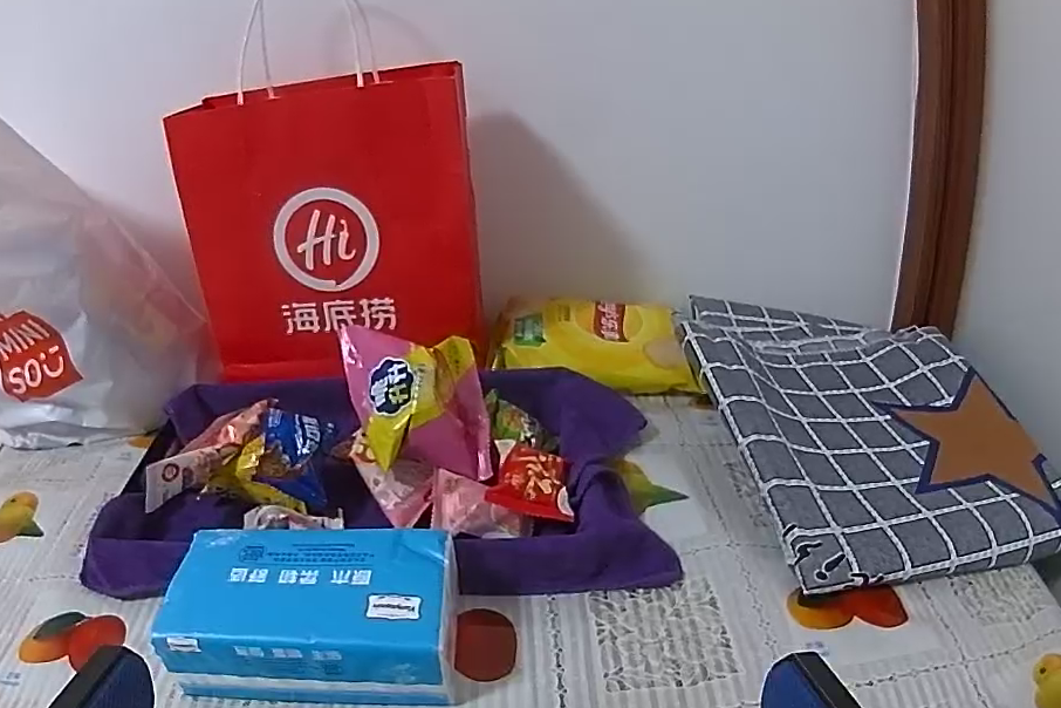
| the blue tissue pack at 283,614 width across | 9.3 centimetres |
